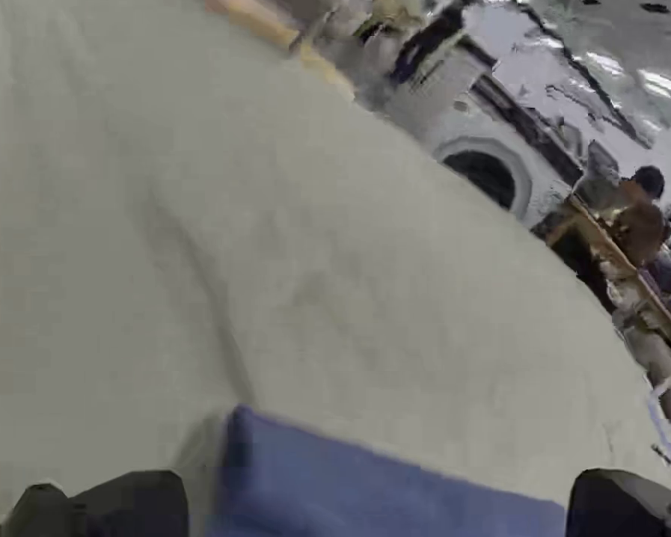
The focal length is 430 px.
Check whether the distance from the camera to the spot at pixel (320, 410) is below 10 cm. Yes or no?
No

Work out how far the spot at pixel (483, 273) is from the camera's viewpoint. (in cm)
63.4

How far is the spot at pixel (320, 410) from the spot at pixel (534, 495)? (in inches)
9.1

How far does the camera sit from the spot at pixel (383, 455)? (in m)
0.250

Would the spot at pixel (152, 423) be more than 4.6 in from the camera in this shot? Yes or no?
Yes

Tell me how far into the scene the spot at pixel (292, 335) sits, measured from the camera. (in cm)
27.8

